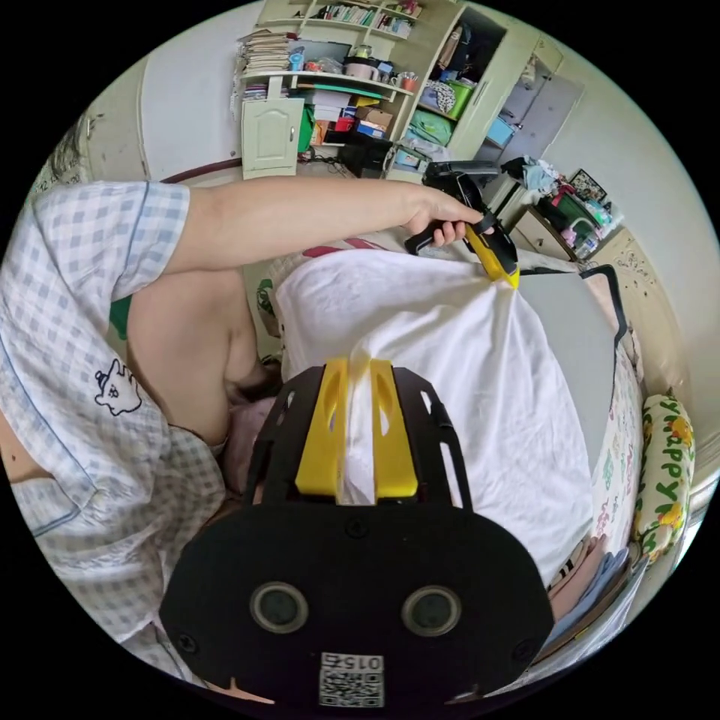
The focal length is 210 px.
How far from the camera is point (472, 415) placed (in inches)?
8.11

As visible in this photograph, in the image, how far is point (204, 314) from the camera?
0.224 metres

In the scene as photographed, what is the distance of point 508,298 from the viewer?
28.7 cm

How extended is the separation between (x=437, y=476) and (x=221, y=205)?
250mm

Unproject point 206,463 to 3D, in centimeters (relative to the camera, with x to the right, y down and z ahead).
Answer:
(-27.9, 18.0, 29.8)

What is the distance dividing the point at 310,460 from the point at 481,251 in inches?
14.49

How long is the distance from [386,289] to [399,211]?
3.97 inches

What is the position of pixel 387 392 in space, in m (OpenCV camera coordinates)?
(0.013, 0.013, 0.096)

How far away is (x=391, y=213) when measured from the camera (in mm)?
215

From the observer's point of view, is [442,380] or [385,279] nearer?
[442,380]

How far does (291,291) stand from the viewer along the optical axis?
10.00 inches

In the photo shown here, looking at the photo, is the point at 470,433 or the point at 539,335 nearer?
the point at 470,433

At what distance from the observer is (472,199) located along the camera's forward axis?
0.794ft

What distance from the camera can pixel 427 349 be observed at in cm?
21.2

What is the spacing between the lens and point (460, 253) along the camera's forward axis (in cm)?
38.0

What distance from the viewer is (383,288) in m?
0.258

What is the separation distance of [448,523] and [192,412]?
0.387 meters

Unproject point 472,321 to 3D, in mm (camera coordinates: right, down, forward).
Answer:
(149, -57, 253)

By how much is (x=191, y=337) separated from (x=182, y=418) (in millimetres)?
156

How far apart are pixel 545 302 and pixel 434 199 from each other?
45.8 centimetres
